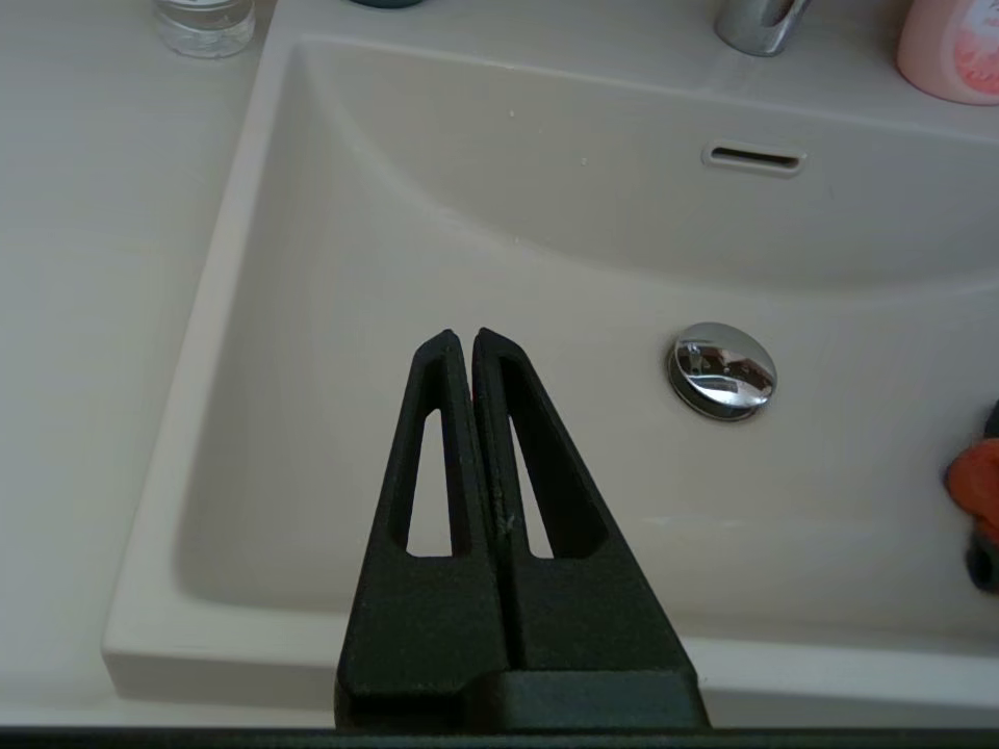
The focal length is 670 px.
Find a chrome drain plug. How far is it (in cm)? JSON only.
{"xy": [718, 362], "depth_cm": 44.0}
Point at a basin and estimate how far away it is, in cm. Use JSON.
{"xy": [533, 170], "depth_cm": 44.2}
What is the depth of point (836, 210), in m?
0.452
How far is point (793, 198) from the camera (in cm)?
44.8
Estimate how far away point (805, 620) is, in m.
0.362
